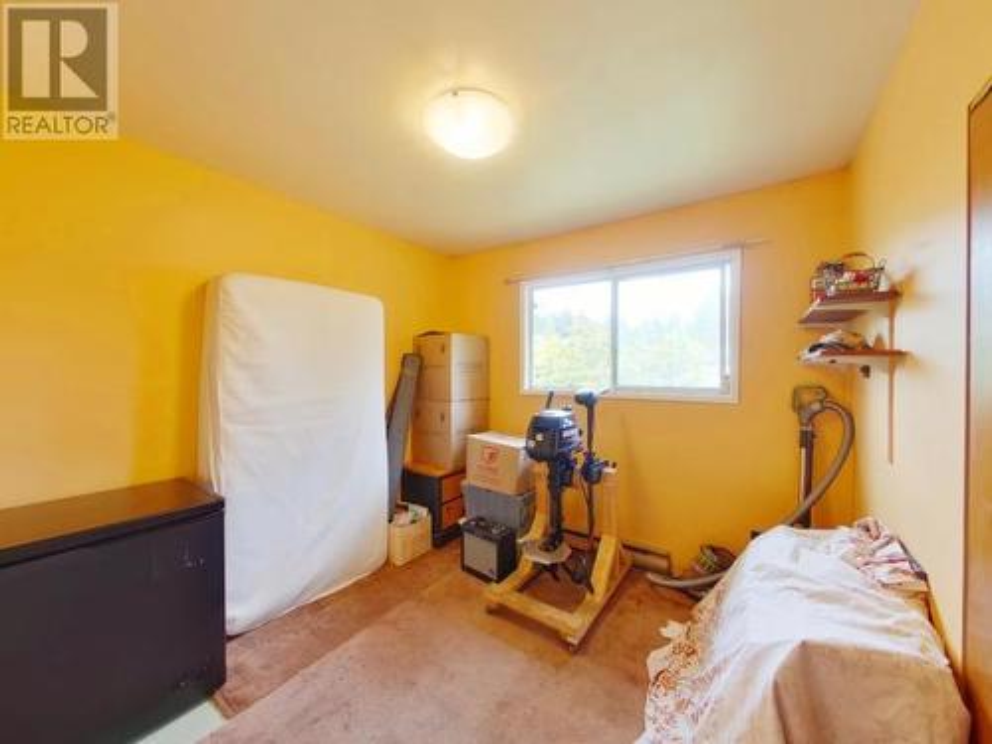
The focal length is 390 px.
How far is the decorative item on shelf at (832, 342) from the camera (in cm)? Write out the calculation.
Edge pixels: (802, 356), (870, 346)
Real size ≈ 27.3 cm
Size in pixels = √((870 - 802)² + (356 - 346)²) = 69 px
Depth = focal length · real size / size in pixels = 390 · 27.3 / 69 = 154.3 cm
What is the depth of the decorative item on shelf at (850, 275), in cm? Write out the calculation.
Edge pixels: (809, 284), (888, 275)
Real size ≈ 29.9 cm
Size in pixels = √((888 - 809)² + (284 - 275)²) = 80 px
Depth = focal length · real size / size in pixels = 390 · 29.9 / 80 = 145.8 cm
